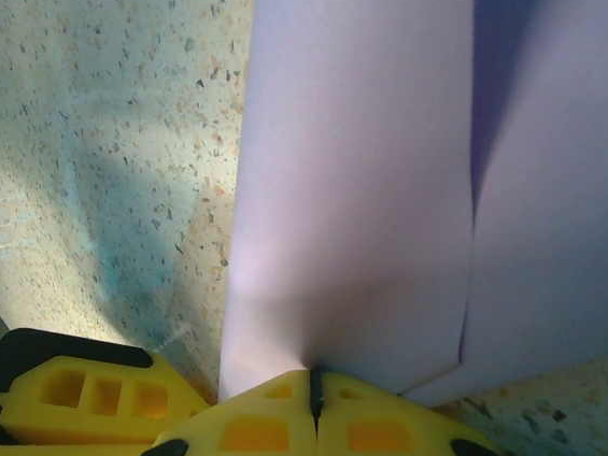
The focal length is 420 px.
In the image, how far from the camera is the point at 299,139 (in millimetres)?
76

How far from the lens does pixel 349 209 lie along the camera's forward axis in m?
0.073

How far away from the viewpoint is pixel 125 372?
0.403 feet

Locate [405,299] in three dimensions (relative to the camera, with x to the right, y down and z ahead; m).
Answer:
(0.017, 0.012, 0.070)

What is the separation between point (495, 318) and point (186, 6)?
0.084 meters

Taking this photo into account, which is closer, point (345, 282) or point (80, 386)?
point (345, 282)

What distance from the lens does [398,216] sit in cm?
6.7

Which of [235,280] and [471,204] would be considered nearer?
[471,204]

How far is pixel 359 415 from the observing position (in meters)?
0.069

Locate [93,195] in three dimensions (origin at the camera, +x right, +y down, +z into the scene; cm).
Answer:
(-7.6, -1.2, 15.2)

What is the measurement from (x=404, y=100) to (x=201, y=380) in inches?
4.39

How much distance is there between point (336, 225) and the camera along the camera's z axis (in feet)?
0.249

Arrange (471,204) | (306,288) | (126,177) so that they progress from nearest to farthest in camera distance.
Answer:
(471,204) → (306,288) → (126,177)

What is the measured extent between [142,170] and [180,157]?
0.84 inches

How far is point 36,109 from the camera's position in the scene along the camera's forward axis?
16.6 centimetres

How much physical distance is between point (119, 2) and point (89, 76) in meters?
0.031

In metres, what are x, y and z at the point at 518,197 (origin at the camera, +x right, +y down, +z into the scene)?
(0.028, -0.004, 0.055)

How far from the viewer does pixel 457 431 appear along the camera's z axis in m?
0.063

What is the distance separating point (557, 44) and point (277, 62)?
1.74 inches

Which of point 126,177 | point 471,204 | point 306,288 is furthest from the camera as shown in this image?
point 126,177

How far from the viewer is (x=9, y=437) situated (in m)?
0.106
